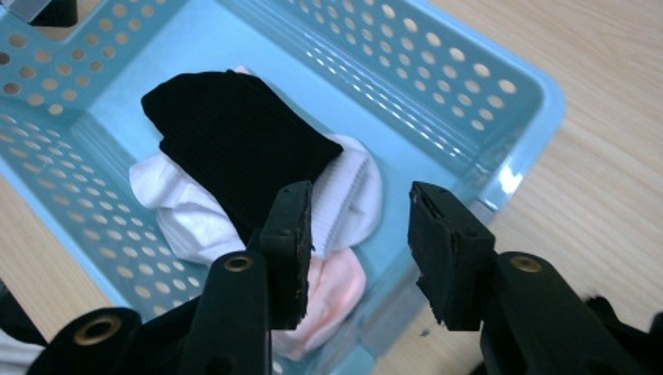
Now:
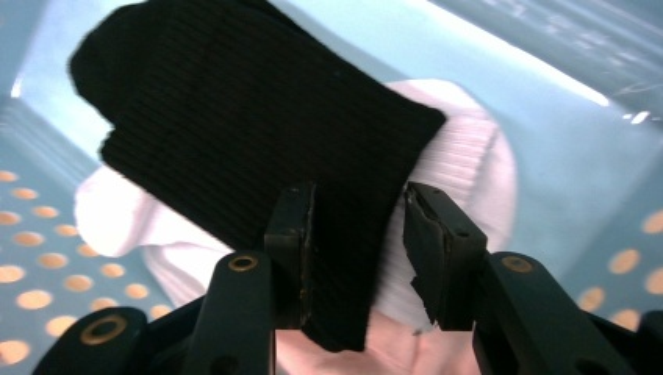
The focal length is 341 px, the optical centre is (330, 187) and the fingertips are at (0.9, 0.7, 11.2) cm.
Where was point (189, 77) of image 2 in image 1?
[219, 113]
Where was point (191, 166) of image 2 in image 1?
[208, 159]
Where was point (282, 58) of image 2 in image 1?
[266, 110]
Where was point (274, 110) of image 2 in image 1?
[258, 135]
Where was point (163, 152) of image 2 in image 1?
[196, 147]
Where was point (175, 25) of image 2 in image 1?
[216, 87]
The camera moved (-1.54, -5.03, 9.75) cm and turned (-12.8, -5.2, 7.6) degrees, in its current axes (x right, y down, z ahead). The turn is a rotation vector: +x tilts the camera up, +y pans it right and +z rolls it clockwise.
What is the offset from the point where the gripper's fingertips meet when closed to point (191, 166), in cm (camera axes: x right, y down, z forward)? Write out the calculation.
Match in image 1: (208, 159)
Lens distortion: small
Without the rotation = (208, 159) rotated by (12.8, 5.2, -7.6) degrees = (230, 97)
Disparity in y = 97 - 166 = -69 px
Pixels from centre = 97 - 187 = -90 px
Depth = (focal length · move down - pixels from centre · move ahead) / disparity = (341 · (-5.03) - (-90) · 9.75) / (-69) = (-1715.23 - (-877.5)) / (-69) = -837.73 / (-69) = 12.1 cm
Right of the camera = (x - centre x) · depth / focal length = (191 - 330) · 12.1 / 341 = -4.9 cm
Down from the camera = (y - centre y) · depth / focal length = (166 - 187) · 12.1 / 341 = -0.7 cm
From the fingertips = (right, down, depth) - fingertips = (-4.9, -0.7, 12.1) - (0.9, 0.7, 11.2) = (-5.8, -1.4, 0.9) cm
Between the fingers? no
